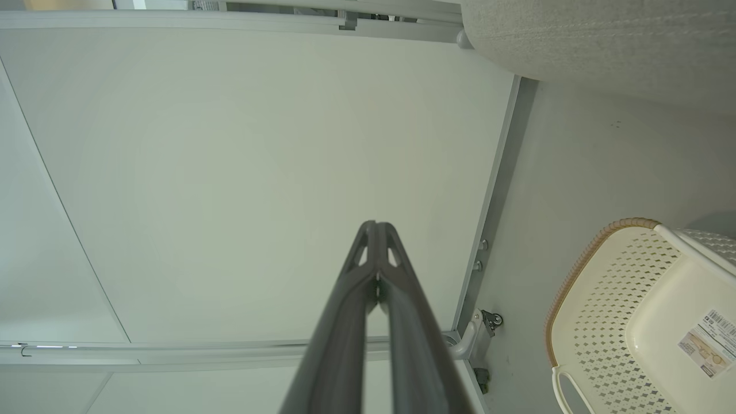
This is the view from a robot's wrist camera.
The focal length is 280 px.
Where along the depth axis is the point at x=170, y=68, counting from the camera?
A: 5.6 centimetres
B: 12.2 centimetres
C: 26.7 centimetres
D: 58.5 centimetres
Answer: D
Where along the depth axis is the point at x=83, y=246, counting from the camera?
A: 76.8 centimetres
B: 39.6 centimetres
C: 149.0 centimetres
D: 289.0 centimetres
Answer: A
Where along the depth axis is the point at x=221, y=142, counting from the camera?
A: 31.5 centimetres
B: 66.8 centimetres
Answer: B
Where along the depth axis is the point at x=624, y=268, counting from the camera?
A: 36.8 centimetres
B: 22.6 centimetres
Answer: A
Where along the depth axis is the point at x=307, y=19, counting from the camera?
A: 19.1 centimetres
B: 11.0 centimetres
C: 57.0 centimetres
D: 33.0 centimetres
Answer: C
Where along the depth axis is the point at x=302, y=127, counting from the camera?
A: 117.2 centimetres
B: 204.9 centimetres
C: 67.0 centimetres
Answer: C
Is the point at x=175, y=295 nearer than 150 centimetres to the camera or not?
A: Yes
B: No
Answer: A
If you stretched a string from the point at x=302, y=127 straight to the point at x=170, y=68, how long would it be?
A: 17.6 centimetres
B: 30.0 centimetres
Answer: B
